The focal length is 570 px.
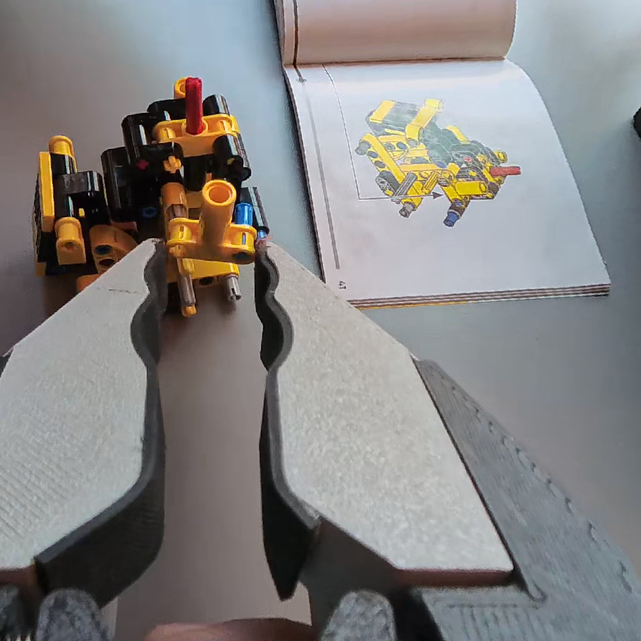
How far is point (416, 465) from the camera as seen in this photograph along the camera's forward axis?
0.081 m

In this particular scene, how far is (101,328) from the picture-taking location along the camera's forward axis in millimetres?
96

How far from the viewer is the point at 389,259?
0.693 feet

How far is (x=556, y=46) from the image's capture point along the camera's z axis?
0.284 metres

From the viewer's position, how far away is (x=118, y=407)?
8.1cm

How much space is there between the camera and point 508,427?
0.632ft

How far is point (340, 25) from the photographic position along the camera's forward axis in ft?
0.805
